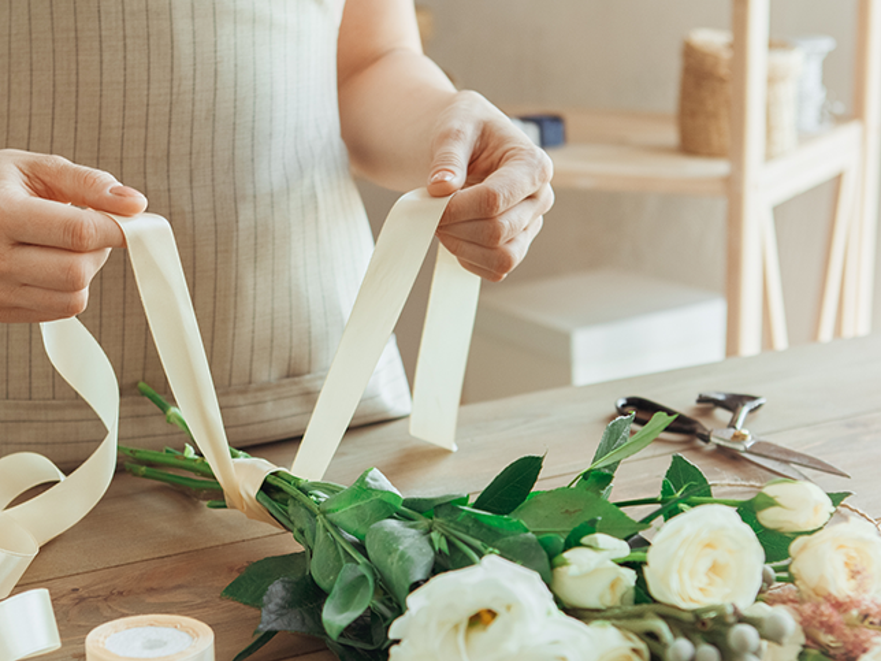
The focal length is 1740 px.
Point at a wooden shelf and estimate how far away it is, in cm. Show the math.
Pixel: (677, 170)
Edges: (510, 112), (842, 164)
Apparent size = √((842 - 510)² + (164 - 112)²) = 336 px
Physical size ≈ 43.5 cm
Distance from the camera = focal length × physical size / apparent size = 1740 × 43.5 / 336 = 225.3 cm
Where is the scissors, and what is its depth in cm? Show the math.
Pixel: (731, 431)
Edges: (621, 398), (848, 475)
Apparent size = √((848 - 621)² + (475 - 398)²) = 240 px
Physical size ≈ 16.0 cm
Distance from the camera = focal length × physical size / apparent size = 1740 × 16.0 / 240 = 116.0 cm
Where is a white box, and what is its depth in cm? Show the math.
Pixel: (588, 333)
Edges: (474, 346), (725, 314)
Apparent size = √((725 - 474)² + (346 - 314)²) = 253 px
Physical size ≈ 32.8 cm
Distance from the camera = focal length × physical size / apparent size = 1740 × 32.8 / 253 = 225.6 cm
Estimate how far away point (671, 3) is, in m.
2.59
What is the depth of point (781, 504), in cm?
87.7
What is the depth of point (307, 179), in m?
1.27
